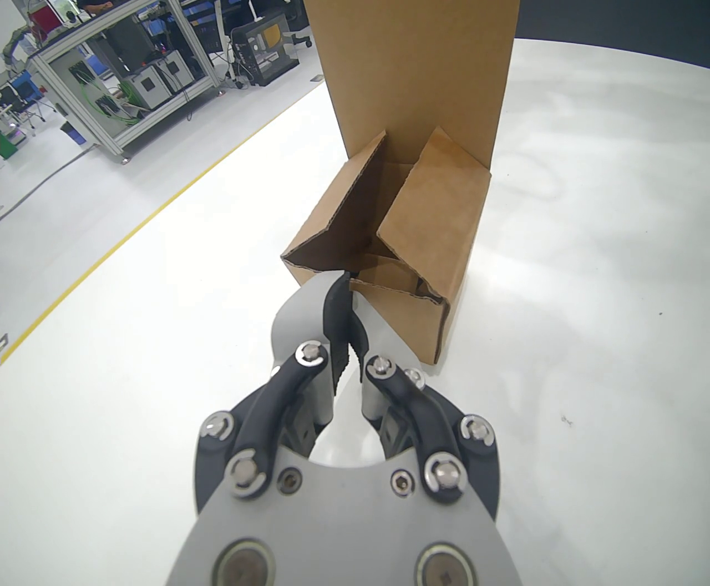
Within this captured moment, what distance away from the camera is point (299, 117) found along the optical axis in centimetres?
39.3

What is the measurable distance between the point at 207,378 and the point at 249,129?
89.10 inches

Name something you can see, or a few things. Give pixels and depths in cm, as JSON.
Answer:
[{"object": "carton", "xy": [438, 221], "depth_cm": 11.8}]

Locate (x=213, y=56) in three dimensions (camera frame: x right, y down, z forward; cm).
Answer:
(-131.6, -238.2, 245.9)

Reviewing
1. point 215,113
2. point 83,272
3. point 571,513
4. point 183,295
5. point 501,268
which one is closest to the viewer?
point 571,513

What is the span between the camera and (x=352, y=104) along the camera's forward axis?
0.482ft

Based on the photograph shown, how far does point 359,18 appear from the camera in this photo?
0.111 meters

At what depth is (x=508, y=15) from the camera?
0.093m

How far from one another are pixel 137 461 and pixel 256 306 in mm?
141

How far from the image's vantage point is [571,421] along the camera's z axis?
0.434 ft

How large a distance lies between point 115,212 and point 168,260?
84.59 inches

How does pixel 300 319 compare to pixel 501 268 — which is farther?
pixel 501 268

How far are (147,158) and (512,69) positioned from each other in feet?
9.046

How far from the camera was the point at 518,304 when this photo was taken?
0.565ft

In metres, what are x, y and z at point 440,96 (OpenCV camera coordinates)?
(0.047, -0.100, 0.128)

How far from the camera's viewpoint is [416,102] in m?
0.135

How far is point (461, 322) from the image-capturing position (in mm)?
176

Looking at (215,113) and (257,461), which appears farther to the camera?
(215,113)
